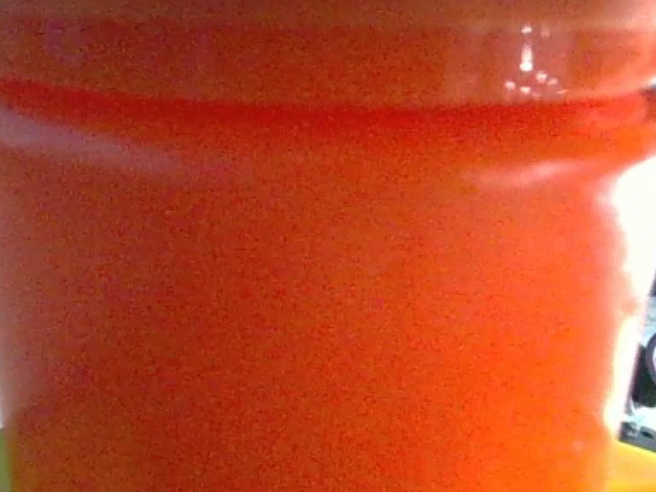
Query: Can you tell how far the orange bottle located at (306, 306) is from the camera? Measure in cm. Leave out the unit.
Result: 4.7
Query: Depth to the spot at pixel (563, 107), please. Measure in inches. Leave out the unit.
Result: 1.9
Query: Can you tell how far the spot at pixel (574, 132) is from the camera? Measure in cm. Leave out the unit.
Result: 4.8
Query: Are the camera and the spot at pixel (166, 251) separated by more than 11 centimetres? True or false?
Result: false
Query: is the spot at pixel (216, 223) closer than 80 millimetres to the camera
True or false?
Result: true
